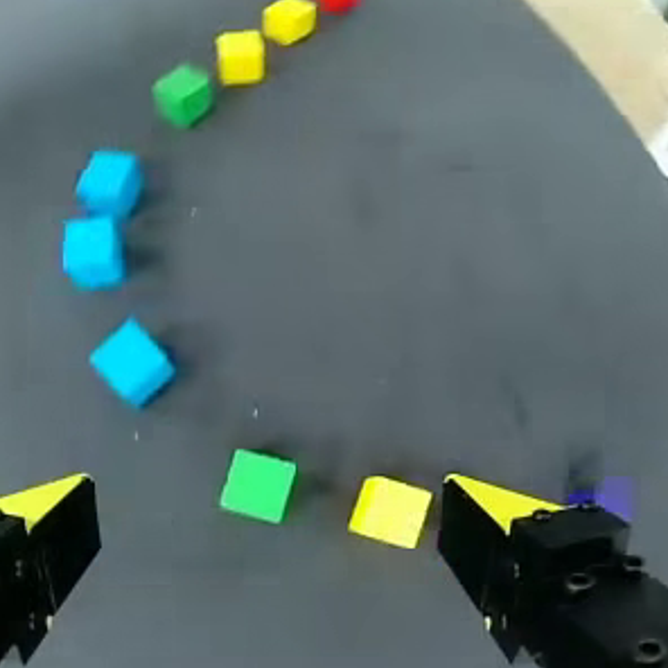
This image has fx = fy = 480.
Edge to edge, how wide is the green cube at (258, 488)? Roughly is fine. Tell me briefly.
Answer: That'd be about 3 centimetres.
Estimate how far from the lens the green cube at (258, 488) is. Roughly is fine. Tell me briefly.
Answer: Estimated at 21 centimetres.
